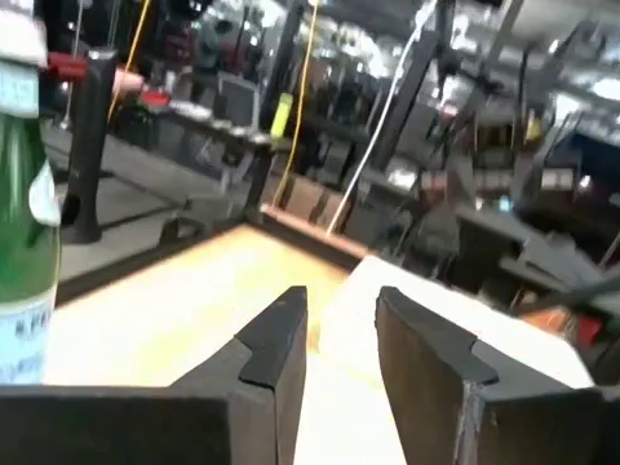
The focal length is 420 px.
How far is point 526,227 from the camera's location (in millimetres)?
1087

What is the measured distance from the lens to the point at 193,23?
3614 mm

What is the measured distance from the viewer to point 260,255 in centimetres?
76.6

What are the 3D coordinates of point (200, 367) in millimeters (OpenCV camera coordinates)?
(-17, 21, 65)

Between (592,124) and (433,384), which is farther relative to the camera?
(592,124)

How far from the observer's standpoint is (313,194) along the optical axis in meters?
3.499

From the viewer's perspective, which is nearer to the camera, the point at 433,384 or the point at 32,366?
the point at 433,384

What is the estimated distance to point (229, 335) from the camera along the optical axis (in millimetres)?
522

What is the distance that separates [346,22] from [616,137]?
203.3 centimetres

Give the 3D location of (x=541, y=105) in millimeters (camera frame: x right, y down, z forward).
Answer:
(292, -160, 532)

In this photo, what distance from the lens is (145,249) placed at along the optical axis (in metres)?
0.613

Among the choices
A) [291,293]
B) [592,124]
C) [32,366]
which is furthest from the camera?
[592,124]

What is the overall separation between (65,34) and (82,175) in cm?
215.7

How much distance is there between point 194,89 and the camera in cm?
316.7

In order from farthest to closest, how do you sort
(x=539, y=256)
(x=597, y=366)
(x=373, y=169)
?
(x=373, y=169) > (x=539, y=256) > (x=597, y=366)

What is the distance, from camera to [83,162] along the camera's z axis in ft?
7.669

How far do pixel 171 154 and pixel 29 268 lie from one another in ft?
13.617

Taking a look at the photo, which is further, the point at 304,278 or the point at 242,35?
the point at 242,35

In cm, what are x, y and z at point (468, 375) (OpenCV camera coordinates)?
(2.4, 2.2, 6.3)

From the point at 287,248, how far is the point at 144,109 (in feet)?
6.263

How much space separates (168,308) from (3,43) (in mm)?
363

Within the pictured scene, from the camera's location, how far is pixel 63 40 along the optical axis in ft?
12.161

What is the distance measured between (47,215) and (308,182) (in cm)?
326.9
